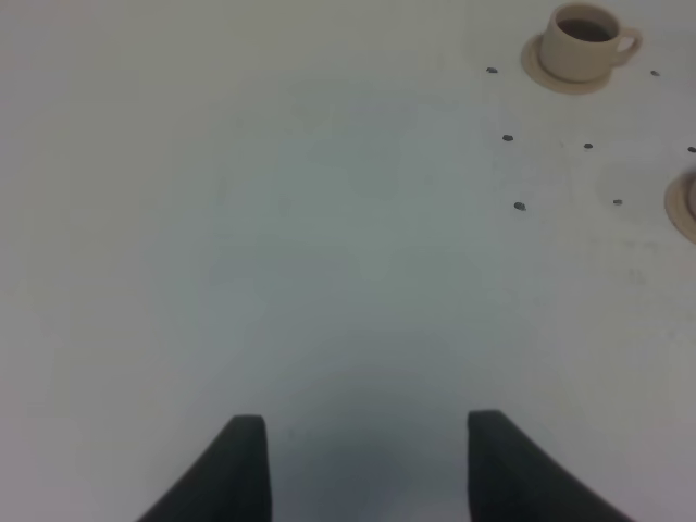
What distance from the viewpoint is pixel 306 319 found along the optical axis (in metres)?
0.37

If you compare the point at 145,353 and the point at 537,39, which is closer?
the point at 145,353

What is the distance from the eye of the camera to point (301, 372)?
0.35 metres

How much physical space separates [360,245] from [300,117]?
113 mm

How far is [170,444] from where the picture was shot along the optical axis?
32.7 cm

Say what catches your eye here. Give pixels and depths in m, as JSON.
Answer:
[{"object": "teacup", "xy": [582, 40], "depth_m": 0.452}]

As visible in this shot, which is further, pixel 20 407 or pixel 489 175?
pixel 489 175

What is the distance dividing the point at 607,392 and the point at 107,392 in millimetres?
260

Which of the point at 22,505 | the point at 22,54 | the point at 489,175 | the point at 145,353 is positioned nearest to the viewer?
the point at 22,505

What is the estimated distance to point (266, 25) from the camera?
50.7cm

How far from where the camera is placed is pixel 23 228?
396 millimetres

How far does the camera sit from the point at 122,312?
1.204 ft

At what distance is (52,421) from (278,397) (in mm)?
112

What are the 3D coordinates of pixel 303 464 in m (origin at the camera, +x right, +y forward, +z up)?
(-0.021, 0.324, -0.101)

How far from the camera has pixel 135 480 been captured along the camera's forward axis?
317 mm

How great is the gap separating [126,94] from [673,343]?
0.38 meters

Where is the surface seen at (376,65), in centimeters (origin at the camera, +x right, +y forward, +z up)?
(2.2, 48.6, 14.0)

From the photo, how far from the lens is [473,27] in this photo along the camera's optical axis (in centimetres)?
51.2
